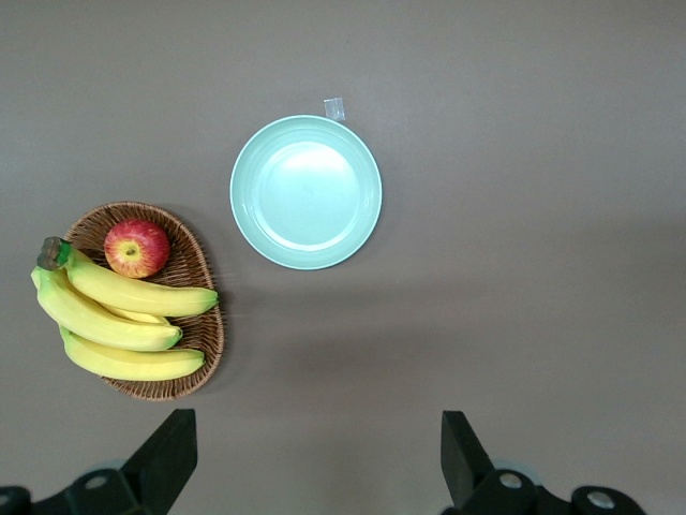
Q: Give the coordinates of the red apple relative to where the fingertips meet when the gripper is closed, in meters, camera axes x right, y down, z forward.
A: (-0.249, -0.079, 0.346)
